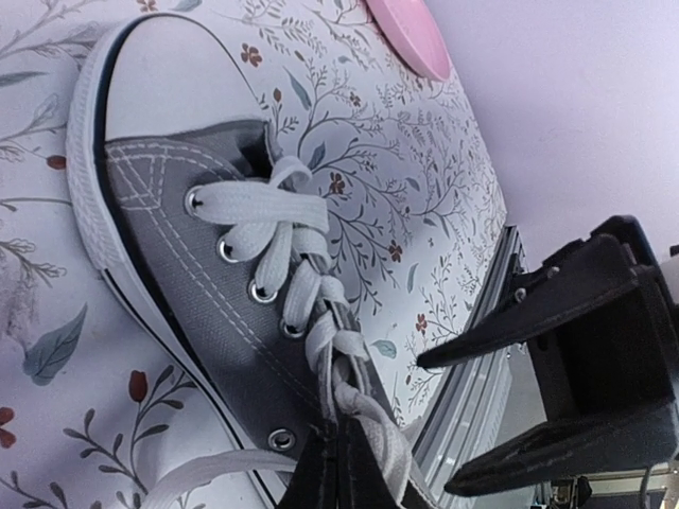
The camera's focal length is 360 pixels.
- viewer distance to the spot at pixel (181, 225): 3.6 inches
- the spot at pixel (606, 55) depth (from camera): 18.3 inches
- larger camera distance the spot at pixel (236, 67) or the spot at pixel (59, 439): the spot at pixel (236, 67)
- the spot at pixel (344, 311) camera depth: 4.3 inches
